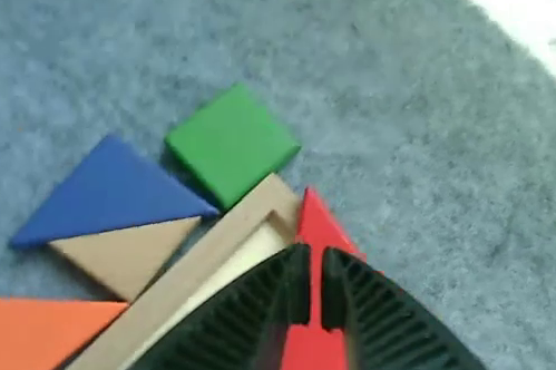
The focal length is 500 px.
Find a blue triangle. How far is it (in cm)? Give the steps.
Position in the image: (116, 188)
Opposite edges: (99, 143), (114, 229)
Span in pixels = √((114 − 99)² + (229 − 143)²) = 87 px
True span ≈ 3.0 cm
Depth = focal length × true span ÷ span in pixels = 500 × 3.0 ÷ 87 = 17.2 cm
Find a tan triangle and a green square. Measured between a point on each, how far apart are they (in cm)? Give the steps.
Tan triangle: at (124, 259), depth ≈ 16.3 cm
Green square: at (231, 144), depth ≈ 17.8 cm
Difference in the image plane ≈ 4.9 cm
Depth difference = 17.8 − 16.3 = 1.5 cm
Straight-line distance = √(difference in the image plane² + depth difference²) = √(4.9² + 1.5²) = 5.1 cm
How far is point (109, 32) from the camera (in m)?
0.195
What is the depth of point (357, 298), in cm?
10.7
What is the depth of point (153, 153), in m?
0.184
